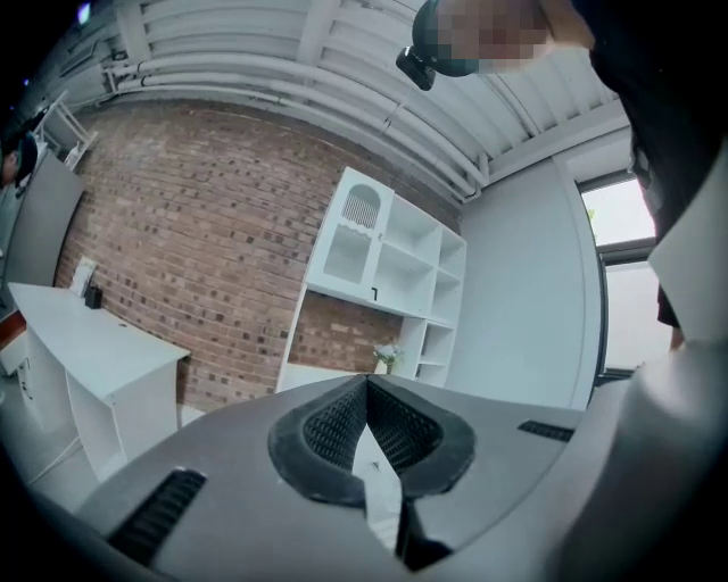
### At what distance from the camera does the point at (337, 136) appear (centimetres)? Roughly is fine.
114 centimetres or so.

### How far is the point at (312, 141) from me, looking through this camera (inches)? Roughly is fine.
Somewhere near 41 inches.

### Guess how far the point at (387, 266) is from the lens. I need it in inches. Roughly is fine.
The depth is 45 inches.

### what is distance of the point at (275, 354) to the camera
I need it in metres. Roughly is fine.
Looks like 0.88 metres.

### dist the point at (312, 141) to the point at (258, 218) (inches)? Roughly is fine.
The distance is about 30 inches.

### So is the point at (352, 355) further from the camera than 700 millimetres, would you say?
Yes

